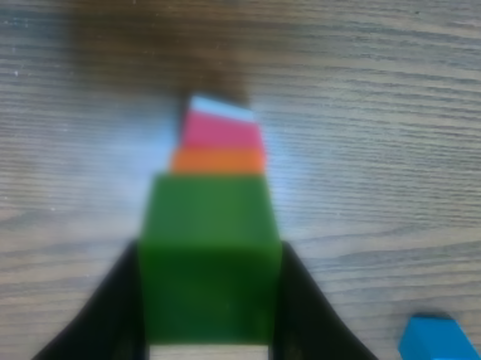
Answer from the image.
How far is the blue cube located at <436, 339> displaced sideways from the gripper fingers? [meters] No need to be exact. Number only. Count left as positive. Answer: -0.12
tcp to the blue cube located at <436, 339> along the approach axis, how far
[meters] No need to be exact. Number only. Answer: 0.06
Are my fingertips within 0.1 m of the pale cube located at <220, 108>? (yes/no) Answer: yes
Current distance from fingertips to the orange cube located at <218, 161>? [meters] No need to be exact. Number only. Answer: 0.03
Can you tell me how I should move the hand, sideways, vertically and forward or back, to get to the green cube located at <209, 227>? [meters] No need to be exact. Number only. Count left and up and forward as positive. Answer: (0.00, 0.02, -0.01)
